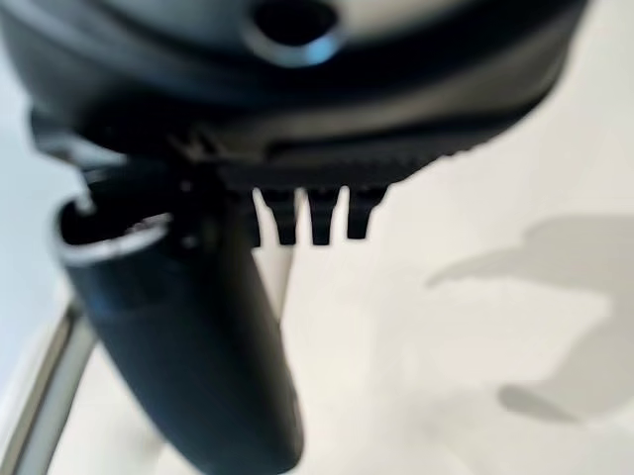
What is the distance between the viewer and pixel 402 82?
1.92 inches

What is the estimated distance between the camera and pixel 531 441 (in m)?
0.20

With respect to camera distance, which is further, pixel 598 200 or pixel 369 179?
pixel 598 200

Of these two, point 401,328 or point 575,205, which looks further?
point 401,328

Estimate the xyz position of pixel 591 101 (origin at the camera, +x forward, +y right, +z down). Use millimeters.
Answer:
(231, 216, -115)

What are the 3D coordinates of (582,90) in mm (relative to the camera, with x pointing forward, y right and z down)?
(239, 216, -128)

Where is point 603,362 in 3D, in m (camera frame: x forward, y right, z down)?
(0.178, 0.173, 0.069)

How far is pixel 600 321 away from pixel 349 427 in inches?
10.48

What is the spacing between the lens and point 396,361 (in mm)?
313

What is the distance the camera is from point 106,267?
0.05m

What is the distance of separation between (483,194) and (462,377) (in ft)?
0.55

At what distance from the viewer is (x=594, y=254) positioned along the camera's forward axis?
19.9 cm

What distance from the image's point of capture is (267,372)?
3.03 inches

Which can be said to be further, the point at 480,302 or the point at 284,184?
the point at 480,302

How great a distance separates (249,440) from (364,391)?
29.5 cm

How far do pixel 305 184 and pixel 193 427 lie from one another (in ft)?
0.22

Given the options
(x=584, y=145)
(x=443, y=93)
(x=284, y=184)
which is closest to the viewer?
(x=443, y=93)

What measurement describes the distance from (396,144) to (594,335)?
0.21 m

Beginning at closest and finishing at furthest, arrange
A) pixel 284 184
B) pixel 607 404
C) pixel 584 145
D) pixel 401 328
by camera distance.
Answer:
pixel 284 184, pixel 607 404, pixel 584 145, pixel 401 328

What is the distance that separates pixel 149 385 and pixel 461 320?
26.1 centimetres

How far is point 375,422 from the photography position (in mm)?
313

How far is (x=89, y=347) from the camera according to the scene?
1.734 ft

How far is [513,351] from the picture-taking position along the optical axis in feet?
0.73
